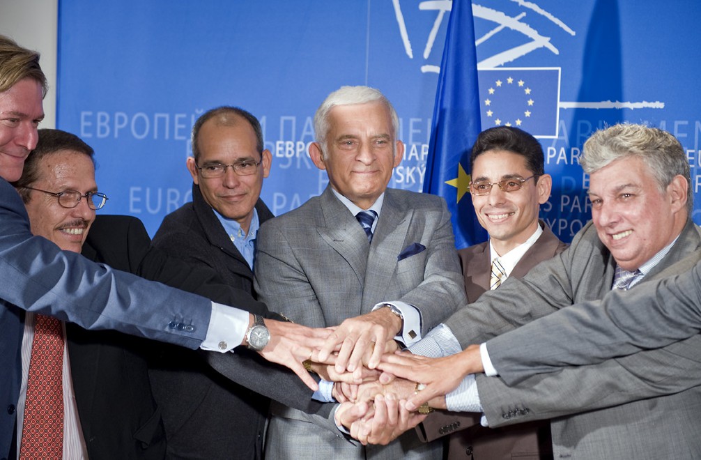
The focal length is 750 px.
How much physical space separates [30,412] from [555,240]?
1.98 m

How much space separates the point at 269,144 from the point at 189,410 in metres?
2.35

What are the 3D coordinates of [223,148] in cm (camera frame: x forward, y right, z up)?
(316, -54, 35)

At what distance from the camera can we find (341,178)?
2.85 metres

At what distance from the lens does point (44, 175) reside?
7.94 feet

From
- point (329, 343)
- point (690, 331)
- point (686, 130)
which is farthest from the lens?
point (686, 130)

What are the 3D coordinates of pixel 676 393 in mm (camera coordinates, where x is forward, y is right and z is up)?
(2266, 989, -496)

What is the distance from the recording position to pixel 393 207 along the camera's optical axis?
2.89m

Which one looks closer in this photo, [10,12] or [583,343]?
[583,343]

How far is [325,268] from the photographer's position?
2689 millimetres

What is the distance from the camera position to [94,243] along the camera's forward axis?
2.58 m

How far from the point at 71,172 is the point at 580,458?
1.87 meters

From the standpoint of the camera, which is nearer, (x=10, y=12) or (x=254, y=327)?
(x=254, y=327)

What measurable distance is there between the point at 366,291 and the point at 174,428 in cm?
83

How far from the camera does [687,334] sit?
86.6 inches

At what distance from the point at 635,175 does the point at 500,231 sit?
0.68m

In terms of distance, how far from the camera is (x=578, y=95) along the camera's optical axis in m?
4.40

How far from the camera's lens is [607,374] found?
229 cm

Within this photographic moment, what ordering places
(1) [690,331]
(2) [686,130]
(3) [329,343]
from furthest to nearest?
(2) [686,130] > (3) [329,343] > (1) [690,331]

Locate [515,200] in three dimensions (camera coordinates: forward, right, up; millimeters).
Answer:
(2988, 663, 119)

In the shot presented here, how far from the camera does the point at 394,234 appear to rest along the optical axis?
2.79 m

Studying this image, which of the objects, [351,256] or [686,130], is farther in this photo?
[686,130]

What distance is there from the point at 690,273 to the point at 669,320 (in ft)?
0.50
